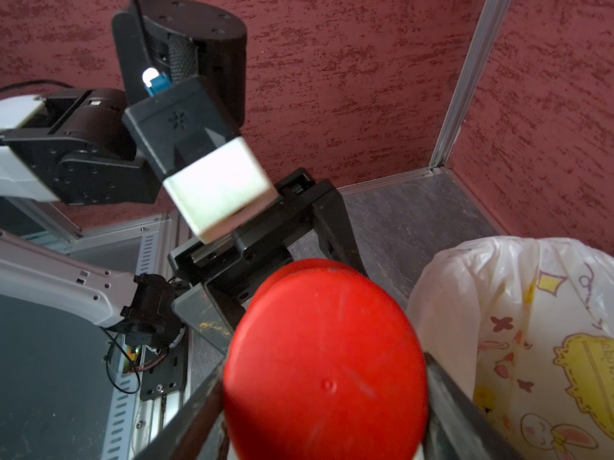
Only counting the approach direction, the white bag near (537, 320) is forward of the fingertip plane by 0.127 metres.
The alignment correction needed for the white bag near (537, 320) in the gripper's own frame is 0.210 metres right and 0.103 metres down.
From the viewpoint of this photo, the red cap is 0.076 metres away.
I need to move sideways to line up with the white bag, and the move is 0.210 metres right.
